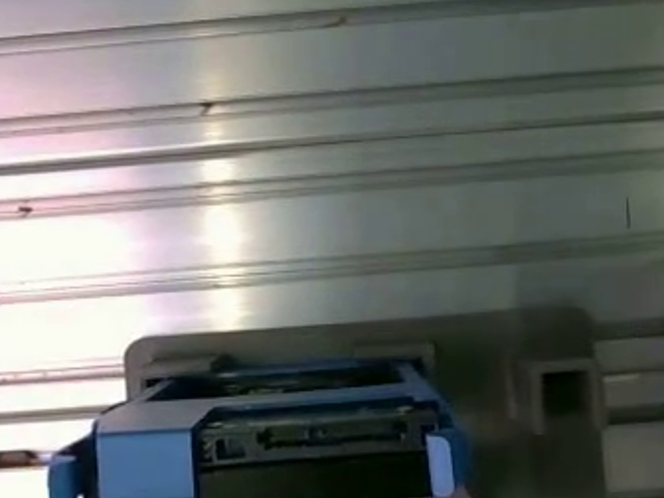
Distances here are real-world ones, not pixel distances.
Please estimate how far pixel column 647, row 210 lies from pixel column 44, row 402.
A string stretched from pixel column 647, row 210 to pixel column 44, row 402 would measure 30.3 cm.
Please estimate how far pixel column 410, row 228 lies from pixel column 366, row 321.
A string stretched from pixel column 410, row 228 to pixel column 366, row 321 would measure 4.9 cm.
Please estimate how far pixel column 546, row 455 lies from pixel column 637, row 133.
A string stretched from pixel column 546, row 455 to pixel column 637, row 133 would measure 15.8 cm.
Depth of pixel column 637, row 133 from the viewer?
The distance from the camera to pixel column 637, row 133 is 37.5 cm.
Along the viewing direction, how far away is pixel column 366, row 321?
From where the picture was taken, pixel column 366, row 321 is about 37.4 cm away.
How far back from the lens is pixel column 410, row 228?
In this image, the depth of pixel column 410, row 228 is roughly 37.5 cm.
